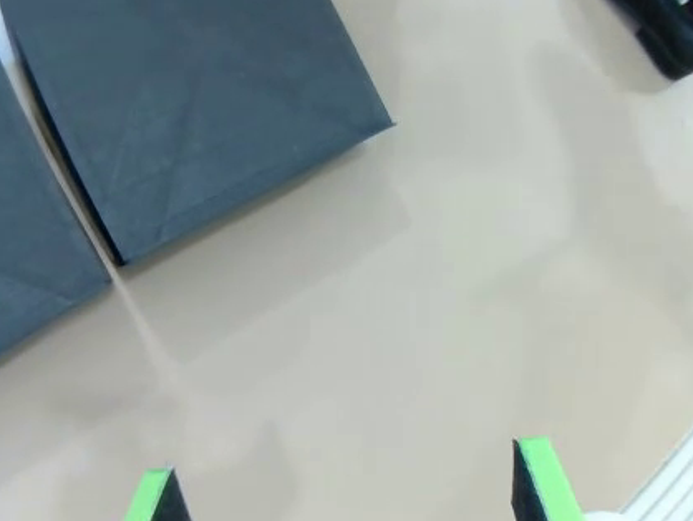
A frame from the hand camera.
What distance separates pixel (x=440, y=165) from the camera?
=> Maybe 50.7 cm.
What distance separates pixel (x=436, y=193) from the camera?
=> Maybe 49.9 cm.
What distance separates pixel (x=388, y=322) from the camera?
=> Maybe 45.8 cm.
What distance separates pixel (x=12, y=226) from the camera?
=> Maybe 32.3 cm.
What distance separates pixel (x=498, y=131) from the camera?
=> Maybe 53.5 cm.
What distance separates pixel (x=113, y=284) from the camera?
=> Maybe 40.8 cm.
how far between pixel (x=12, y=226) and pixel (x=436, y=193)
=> They're about 32.9 cm apart.
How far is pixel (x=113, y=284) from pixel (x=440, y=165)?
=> Straight line: 28.3 cm.
